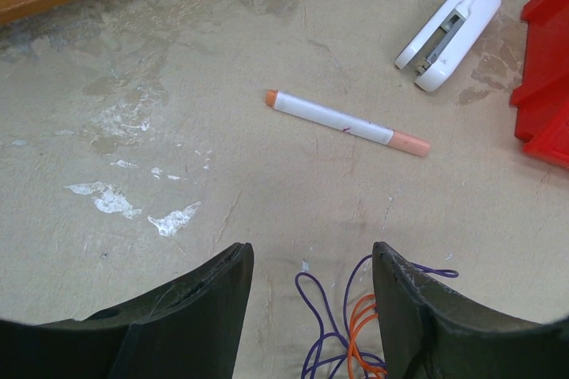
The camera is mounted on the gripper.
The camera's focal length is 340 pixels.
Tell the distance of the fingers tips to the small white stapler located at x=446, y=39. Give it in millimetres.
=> 198
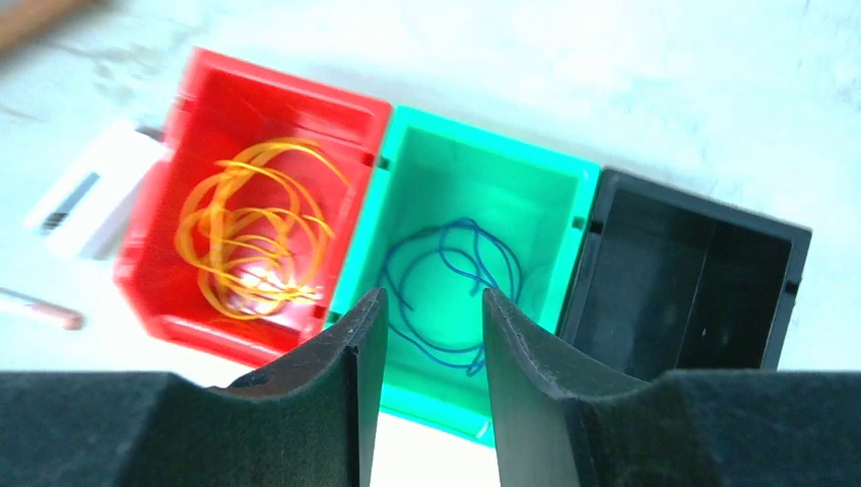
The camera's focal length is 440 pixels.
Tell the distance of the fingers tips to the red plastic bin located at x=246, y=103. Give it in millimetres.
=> 209
